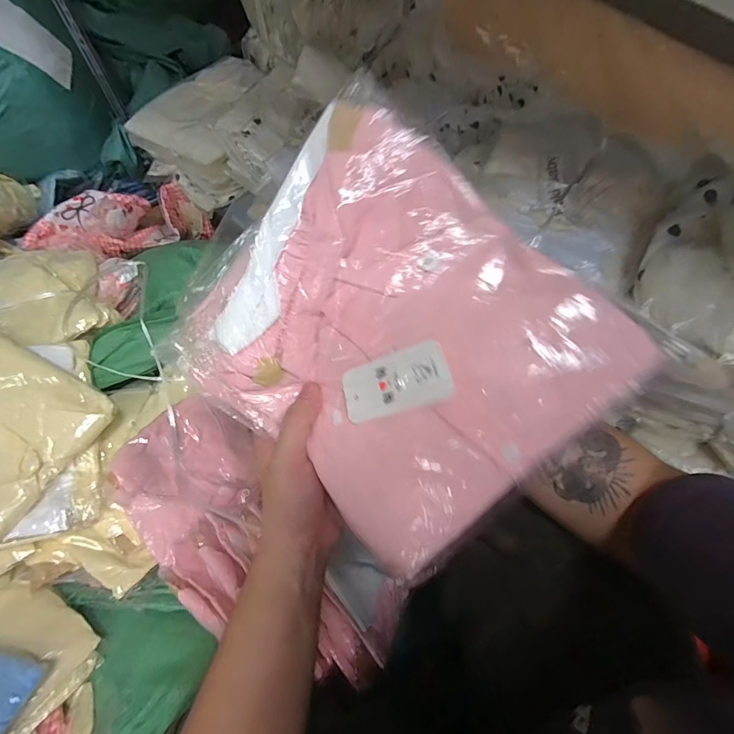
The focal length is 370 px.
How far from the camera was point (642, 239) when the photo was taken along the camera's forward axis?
376 millimetres

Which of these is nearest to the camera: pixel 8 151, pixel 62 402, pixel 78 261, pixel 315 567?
pixel 315 567

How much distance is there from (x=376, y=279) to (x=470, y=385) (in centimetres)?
9.6

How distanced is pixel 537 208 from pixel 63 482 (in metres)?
0.669

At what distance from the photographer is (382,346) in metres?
0.256

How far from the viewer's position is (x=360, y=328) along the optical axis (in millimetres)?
261

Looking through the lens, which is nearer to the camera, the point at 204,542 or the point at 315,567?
the point at 315,567

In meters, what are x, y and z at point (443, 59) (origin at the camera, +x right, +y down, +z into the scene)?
(0.136, -0.546, 0.652)

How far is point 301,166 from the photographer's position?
0.241 m

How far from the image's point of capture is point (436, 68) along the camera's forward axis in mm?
665

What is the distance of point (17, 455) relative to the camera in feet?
1.489

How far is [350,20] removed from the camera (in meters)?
0.704

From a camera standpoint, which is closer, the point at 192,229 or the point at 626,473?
the point at 626,473

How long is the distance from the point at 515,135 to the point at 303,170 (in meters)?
0.313

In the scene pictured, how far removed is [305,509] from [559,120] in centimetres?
49.0

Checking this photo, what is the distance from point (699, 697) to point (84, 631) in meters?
0.575

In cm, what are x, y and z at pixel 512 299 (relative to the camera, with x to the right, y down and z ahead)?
(9.2, -4.3, 23.2)

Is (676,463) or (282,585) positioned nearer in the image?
(282,585)

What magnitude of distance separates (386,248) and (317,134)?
0.085m

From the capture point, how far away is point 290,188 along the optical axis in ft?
0.800

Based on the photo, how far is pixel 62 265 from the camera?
0.611 meters

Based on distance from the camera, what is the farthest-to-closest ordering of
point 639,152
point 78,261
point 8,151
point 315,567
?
point 8,151, point 78,261, point 639,152, point 315,567

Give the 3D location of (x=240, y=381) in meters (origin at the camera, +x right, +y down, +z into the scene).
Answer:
(-0.093, 0.011, 0.269)
